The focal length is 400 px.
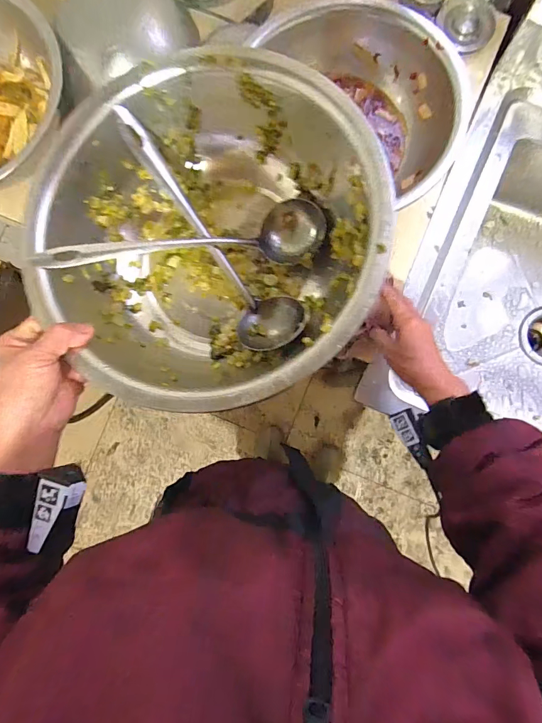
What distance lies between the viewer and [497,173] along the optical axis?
24.26 inches

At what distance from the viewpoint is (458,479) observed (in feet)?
1.28

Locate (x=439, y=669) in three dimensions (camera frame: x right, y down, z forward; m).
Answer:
(0.081, 0.148, 0.190)

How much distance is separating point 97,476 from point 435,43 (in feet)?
4.76

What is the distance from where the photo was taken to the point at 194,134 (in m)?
0.43

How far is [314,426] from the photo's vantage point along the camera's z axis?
1.39m

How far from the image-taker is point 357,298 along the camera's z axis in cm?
32.3

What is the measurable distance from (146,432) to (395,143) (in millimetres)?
1193

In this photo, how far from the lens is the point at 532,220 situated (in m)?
0.80

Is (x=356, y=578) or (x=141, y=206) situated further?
(x=141, y=206)

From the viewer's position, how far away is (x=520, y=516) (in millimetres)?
337

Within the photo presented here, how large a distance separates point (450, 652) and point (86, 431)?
4.581 ft

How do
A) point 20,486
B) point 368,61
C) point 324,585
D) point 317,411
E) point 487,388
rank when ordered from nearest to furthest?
point 324,585, point 20,486, point 368,61, point 487,388, point 317,411

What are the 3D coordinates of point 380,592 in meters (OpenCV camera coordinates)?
(0.062, 0.131, 0.225)

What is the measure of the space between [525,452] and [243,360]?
27.9 cm

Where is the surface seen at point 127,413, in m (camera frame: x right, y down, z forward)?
(-0.505, 0.183, 1.407)

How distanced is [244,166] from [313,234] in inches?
4.54

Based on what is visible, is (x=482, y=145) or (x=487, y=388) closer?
(x=482, y=145)

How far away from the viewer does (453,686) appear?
18.6 centimetres

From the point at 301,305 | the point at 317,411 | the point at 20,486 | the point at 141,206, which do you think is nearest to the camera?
the point at 20,486

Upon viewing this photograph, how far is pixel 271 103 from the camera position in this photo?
376 millimetres

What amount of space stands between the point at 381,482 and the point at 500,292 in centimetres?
79.9

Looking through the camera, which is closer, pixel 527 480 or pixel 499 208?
pixel 527 480
